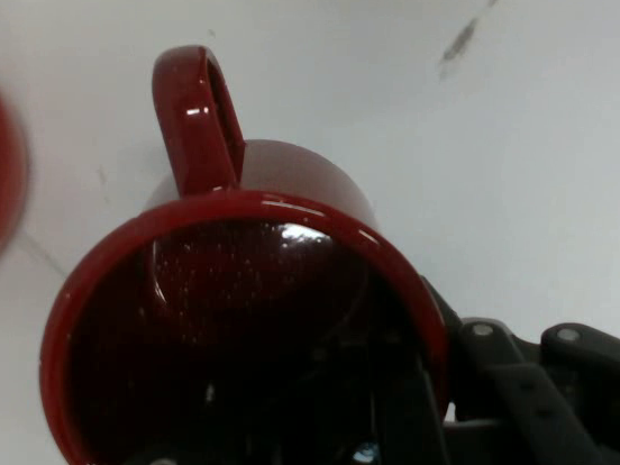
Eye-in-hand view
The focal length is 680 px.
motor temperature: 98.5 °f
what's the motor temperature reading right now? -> the motor temperature is 98.5 °f.
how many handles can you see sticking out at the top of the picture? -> just one
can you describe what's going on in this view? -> a shiny dark red mug is seen up close from above, with its handle pointing towards the top of the photo. black gripper parts show at the lower right, and a blurry bit of something red is at the left edge. the pale surface behind has a few dark marks on it.
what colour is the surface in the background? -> it's a whitish, light grey colour.
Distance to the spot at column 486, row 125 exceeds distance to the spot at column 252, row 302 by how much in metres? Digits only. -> 0.066
